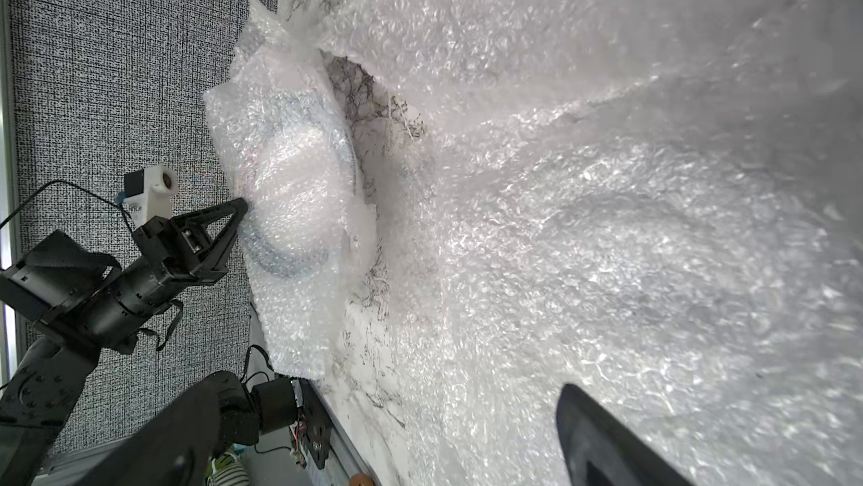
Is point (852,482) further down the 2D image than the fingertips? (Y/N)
Y
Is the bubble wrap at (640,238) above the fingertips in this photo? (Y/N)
Y
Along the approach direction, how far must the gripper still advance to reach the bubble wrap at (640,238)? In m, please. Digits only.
0.085
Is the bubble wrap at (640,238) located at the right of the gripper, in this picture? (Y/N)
Y
